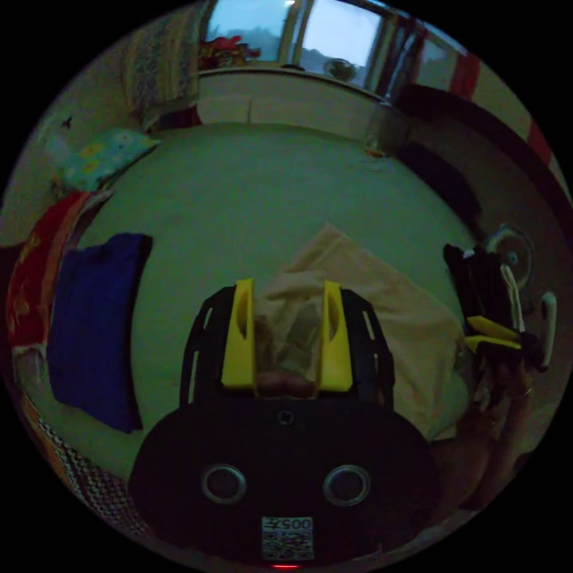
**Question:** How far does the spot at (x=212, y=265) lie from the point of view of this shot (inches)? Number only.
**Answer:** 15.1

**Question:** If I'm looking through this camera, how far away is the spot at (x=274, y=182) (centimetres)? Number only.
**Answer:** 59.2

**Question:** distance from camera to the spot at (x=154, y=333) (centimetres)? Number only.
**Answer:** 29.3

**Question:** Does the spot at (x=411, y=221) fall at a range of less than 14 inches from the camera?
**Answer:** Nope.

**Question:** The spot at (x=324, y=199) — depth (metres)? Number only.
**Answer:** 0.584

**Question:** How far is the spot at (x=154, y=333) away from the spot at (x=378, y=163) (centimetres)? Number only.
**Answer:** 171.5

